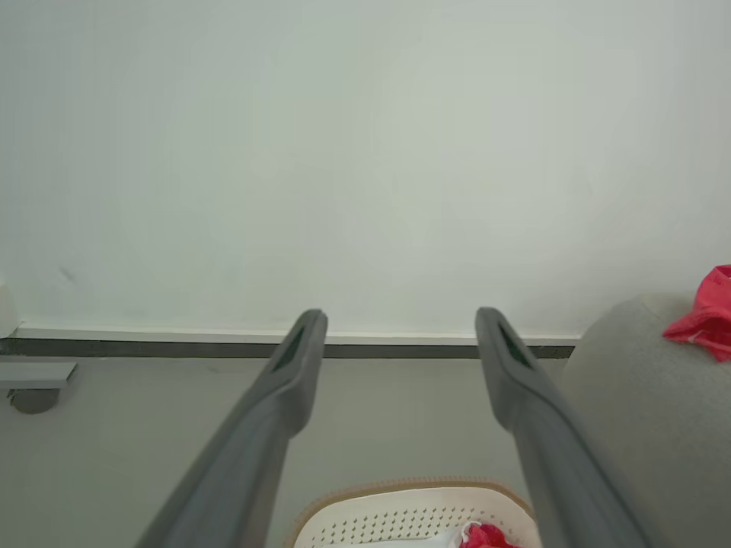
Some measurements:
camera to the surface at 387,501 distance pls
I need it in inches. ~16.8 inches
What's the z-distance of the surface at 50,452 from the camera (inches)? ~21.9 inches
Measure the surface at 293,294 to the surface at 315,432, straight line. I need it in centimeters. ~25.6 centimeters
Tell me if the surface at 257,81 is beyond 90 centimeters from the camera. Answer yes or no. No
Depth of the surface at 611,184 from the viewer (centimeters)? ~68.9 centimeters
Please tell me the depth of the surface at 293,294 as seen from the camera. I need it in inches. ~28.6 inches
